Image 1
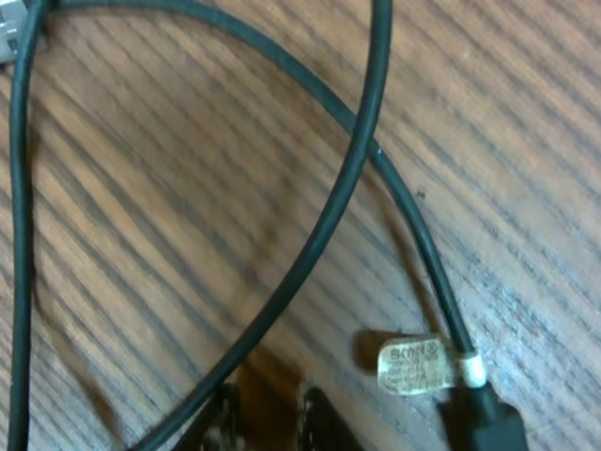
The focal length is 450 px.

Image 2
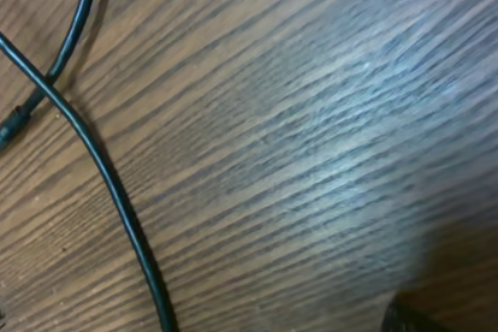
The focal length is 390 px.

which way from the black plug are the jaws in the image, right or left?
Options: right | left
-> right
